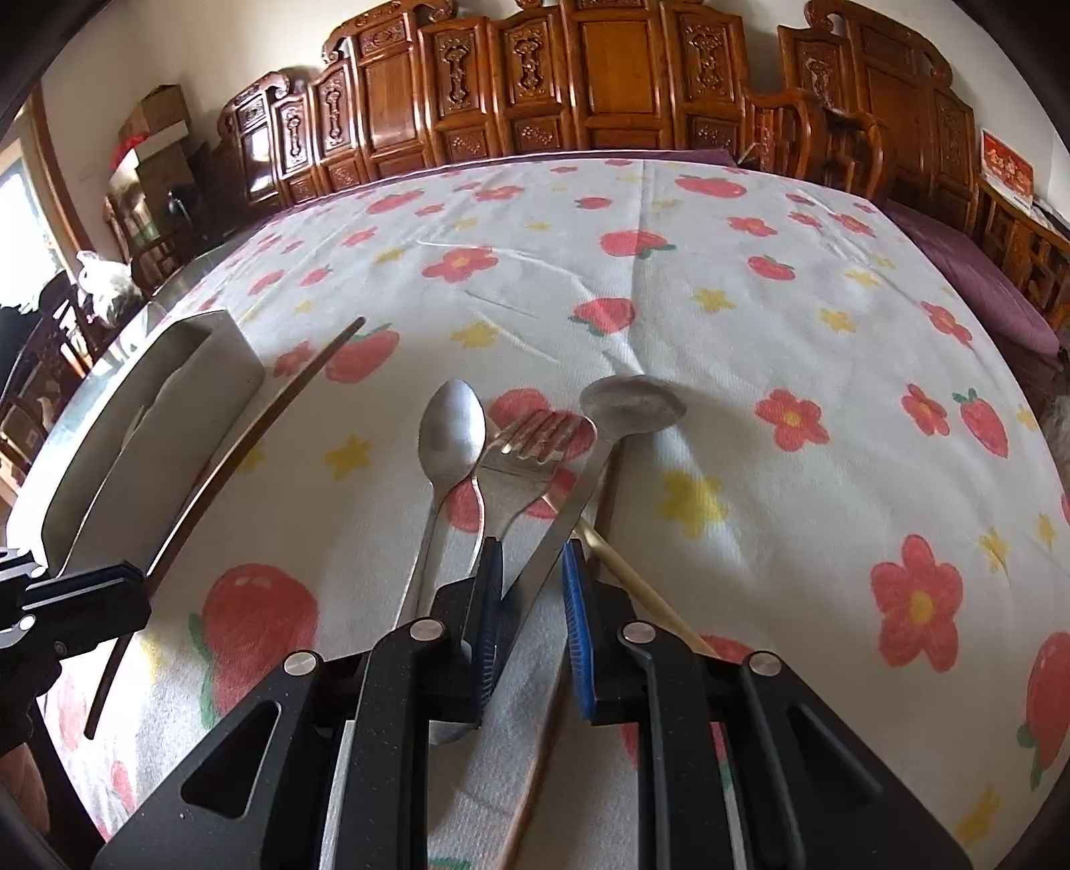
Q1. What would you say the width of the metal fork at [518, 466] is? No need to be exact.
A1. About 3 cm.

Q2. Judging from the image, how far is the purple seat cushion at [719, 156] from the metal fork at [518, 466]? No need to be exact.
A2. About 103 cm.

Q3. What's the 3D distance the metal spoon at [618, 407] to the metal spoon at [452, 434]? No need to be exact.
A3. About 7 cm.

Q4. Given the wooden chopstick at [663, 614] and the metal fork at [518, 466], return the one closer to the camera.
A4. The wooden chopstick.

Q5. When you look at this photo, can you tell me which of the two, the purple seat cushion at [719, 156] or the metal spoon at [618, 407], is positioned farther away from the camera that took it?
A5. The purple seat cushion.

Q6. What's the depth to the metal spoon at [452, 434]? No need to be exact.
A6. About 16 cm.

